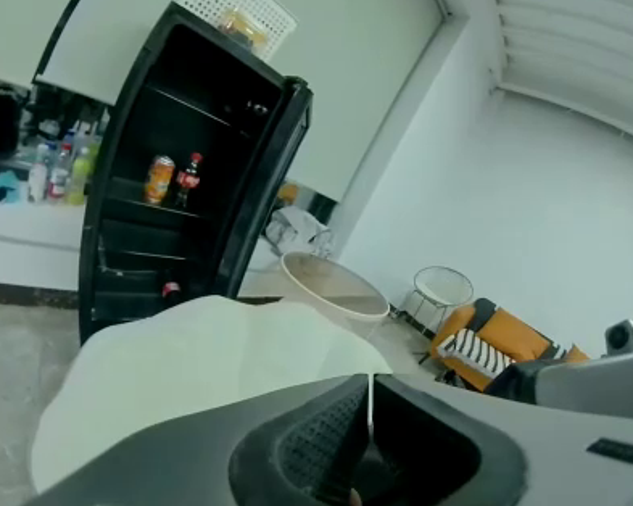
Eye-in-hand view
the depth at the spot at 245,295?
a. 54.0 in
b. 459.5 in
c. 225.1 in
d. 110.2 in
a.
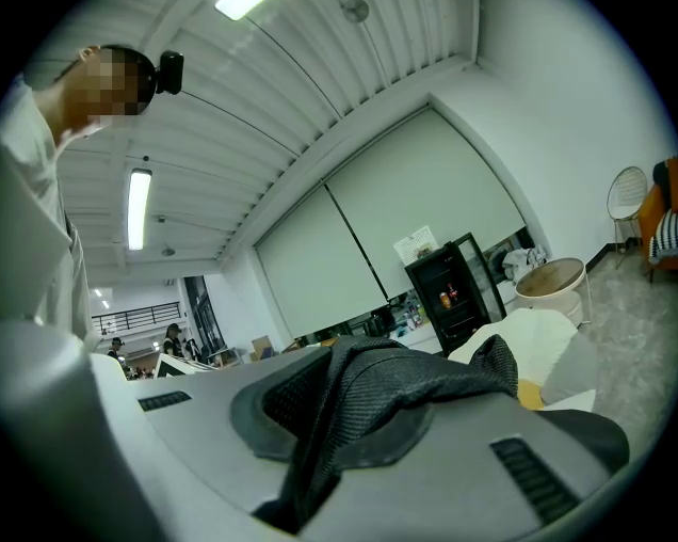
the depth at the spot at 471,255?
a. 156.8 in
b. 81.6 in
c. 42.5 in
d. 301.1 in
c.
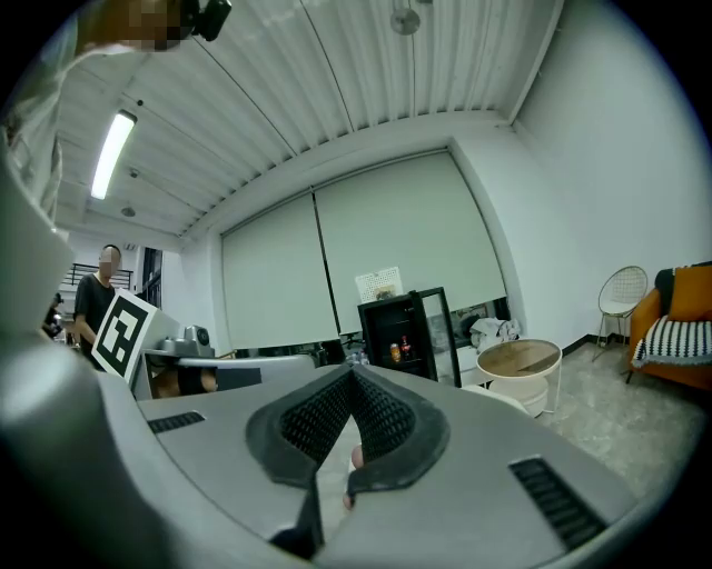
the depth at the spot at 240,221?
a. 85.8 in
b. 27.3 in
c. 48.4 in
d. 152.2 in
a.
